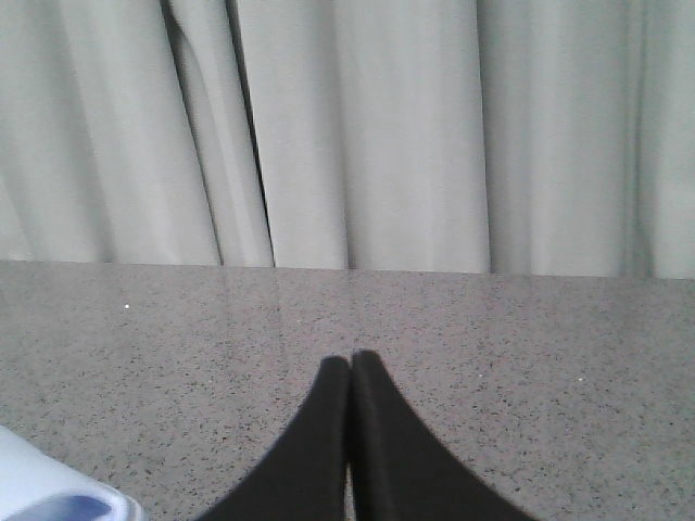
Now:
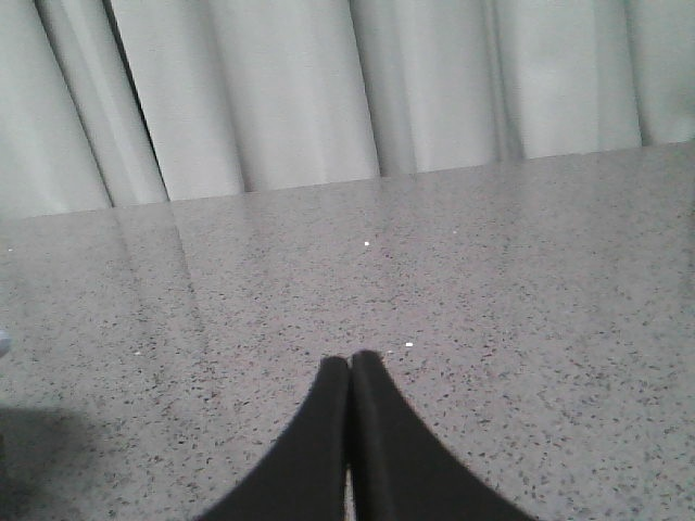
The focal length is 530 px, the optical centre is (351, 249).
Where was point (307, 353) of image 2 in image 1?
out of view
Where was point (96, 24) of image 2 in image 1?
[231, 98]
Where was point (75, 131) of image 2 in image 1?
[197, 192]
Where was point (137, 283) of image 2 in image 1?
[244, 381]
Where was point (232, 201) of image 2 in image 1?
[335, 275]
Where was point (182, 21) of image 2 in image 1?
[313, 103]
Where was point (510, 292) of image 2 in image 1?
[651, 494]
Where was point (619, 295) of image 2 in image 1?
out of view
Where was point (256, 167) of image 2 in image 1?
[362, 244]
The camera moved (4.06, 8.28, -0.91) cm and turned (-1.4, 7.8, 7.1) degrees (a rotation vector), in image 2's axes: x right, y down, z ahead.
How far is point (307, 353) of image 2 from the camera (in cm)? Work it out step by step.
Match in image 1: out of view, so can't triangulate
Estimated depth ≈ 30.0 cm
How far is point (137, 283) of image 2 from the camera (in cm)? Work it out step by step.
Match in image 1: (244, 381)
Lens distortion: small
With the camera's turn undone = (244, 381) rotated by (1.4, -7.8, -7.1) degrees = (185, 389)
Parallax in y = 389 - 283 = 106 px
Pixels from centre = 389 - 249 = 140 px
Depth = (focal length × move down - pixels from centre × move ahead) / parallax = (530 × 8.28 - 140 × (-0.91)) / 106 = (4388.4 - (-127.4)) / 106 = 4515.8 / 106 = 42.6 cm
